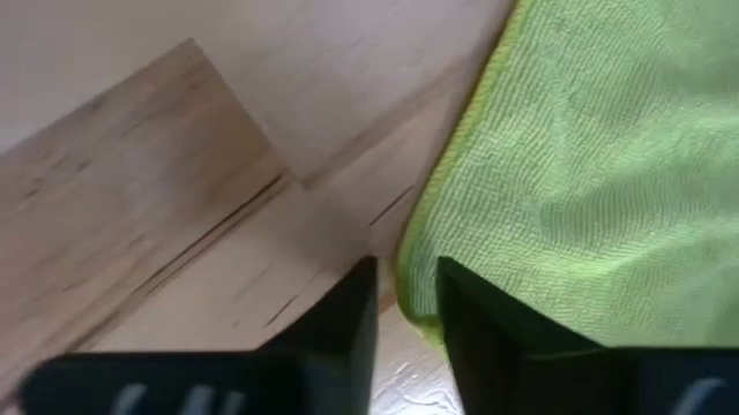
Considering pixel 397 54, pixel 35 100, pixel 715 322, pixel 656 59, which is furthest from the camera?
pixel 715 322

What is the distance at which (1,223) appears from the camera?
0.243 feet

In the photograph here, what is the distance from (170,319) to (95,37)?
6.3cm

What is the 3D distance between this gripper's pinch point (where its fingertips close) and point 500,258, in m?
0.032

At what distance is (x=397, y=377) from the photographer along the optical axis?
0.387 ft

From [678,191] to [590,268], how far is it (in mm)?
44

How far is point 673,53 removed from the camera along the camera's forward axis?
118mm

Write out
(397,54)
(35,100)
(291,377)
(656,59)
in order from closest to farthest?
(291,377), (35,100), (397,54), (656,59)

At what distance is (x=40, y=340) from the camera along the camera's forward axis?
0.082 metres

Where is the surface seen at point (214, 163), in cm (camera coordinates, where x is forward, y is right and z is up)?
(8.3, -3.5, 1.0)

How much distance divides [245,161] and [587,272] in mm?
118

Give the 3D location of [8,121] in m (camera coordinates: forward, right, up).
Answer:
(0.071, -0.069, 0.017)

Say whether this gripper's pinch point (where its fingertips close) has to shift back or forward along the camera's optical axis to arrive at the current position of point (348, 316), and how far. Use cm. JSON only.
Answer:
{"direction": "back", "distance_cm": 4.0}

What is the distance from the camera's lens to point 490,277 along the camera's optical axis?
4.65 inches

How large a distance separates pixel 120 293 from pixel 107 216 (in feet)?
0.060

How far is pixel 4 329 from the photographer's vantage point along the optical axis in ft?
0.259

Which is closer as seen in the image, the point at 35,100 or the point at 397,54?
the point at 35,100

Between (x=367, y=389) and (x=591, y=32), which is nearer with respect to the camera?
(x=367, y=389)

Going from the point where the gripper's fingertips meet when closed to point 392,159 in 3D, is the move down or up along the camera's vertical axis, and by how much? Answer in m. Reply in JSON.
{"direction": "up", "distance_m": 0.032}

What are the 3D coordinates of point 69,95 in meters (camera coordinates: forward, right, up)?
(0.073, -0.059, 0.022)

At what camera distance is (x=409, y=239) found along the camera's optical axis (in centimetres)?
10.6

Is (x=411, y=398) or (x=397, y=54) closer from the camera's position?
(x=397, y=54)

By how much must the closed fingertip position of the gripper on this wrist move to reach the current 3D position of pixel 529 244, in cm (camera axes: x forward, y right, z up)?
(1.0, 4.0, 0.7)

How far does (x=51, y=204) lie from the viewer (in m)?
0.076

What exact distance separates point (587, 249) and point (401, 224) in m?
0.068

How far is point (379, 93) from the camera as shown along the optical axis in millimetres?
93

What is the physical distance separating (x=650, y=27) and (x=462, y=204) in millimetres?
82
